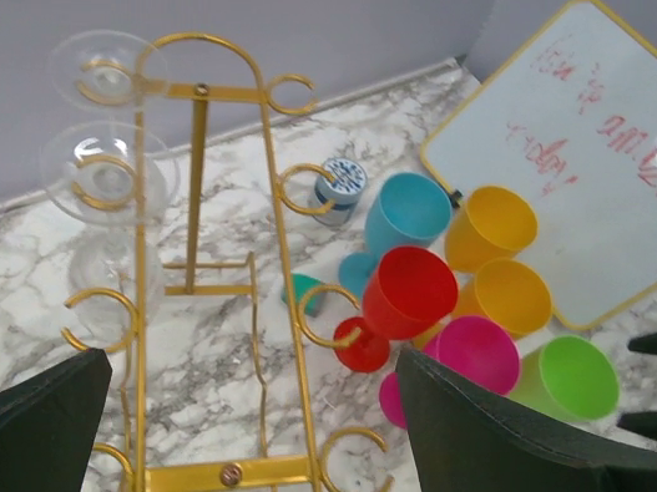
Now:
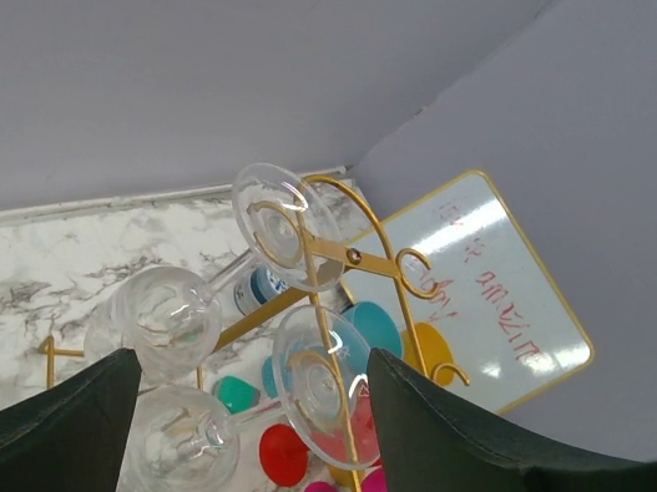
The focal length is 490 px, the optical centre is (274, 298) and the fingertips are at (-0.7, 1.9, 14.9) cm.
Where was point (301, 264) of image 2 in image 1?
[132, 102]
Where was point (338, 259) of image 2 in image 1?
[182, 95]
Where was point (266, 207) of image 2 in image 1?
[96, 66]
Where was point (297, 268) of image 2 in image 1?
[127, 105]
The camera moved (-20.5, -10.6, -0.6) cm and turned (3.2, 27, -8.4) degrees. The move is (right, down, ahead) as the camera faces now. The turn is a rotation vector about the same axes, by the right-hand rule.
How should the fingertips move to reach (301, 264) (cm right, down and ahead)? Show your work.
Same point in image 1: (132, 102)
Lens distortion: small
Without the rotation = (132, 102) rotated by (-3.2, -27, 8.4) degrees = (-133, 39)
Disparity in x = -133 - 301 = -434 px
Pixels from centre = -133 - 274 = -407 px
Depth = (focal length * move right - pixels from centre * move ahead) / disparity = (490 * (-20.5) - (-407) * (-0.6)) / (-434) = (-10045 - 244.2) / (-434) = -10289.2 / (-434) = 23.7 cm
Right of the camera = (x - centre x) * depth / focal length = (301 - 274) * 23.7 / 490 = 1.3 cm
Down from the camera = (y - centre y) * depth / focal length = (264 - 298) * 23.7 / 490 = -1.6 cm
Offset = (right, down, depth) - fingertips = (1.3, -1.6, 23.7) - (-0.7, 1.9, 14.9) = (2.0, -3.5, 8.8) cm
Is that point where the fingertips would close? no
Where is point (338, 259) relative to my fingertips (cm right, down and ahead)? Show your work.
Same point in image 1: (182, 95)
Lens distortion: small
Without the rotation = (182, 95) rotated by (-3.2, -27, 8.4) degrees = (-57, 54)
Disparity in x = -57 - 338 = -395 px
Pixels from centre = -57 - 274 = -331 px
Depth = (focal length * move right - pixels from centre * move ahead) / disparity = (490 * (-20.5) - (-331) * (-0.6)) / (-395) = (-10045 - 198.6) / (-395) = -10243.6 / (-395) = 25.9 cm
Right of the camera = (x - centre x) * depth / focal length = (338 - 274) * 25.9 / 490 = 3.4 cm
Down from the camera = (y - centre y) * depth / focal length = (259 - 298) * 25.9 / 490 = -2.1 cm
Offset = (right, down, depth) - fingertips = (3.4, -2.1, 25.9) - (-0.7, 1.9, 14.9) = (4.1, -4.0, 11.0) cm
Is that point where the fingertips would close? no
